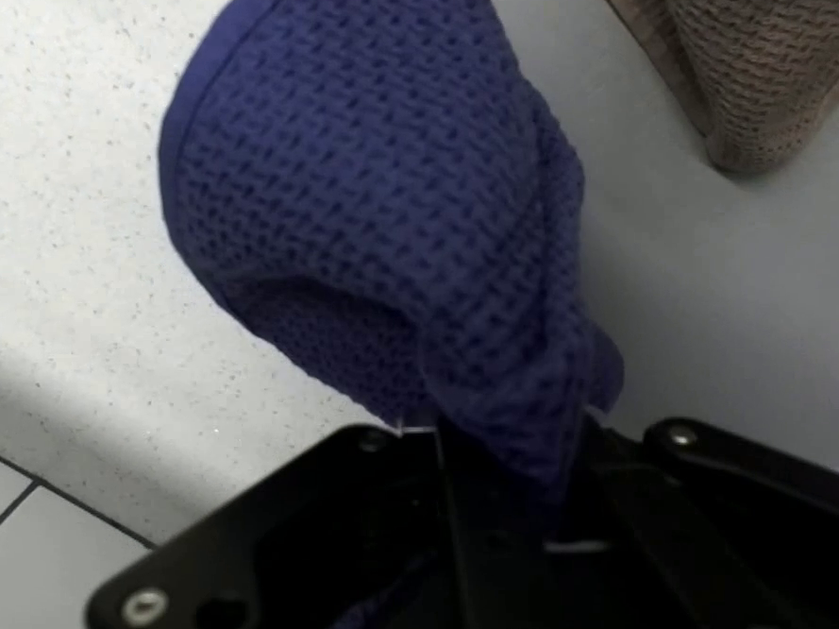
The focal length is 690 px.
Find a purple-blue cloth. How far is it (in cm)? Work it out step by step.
Position in the image: (357, 146)
Edge pixels: (194, 54), (581, 296)
Apparent size = √((581 − 194)² + (296 − 54)²) = 456 px
Actual size ≈ 7.9 cm
Depth = focal length × actual size / apparent size = 690 × 7.9 / 456 = 12.0 cm
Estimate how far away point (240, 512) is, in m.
0.101
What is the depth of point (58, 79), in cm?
33.7
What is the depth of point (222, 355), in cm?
38.3
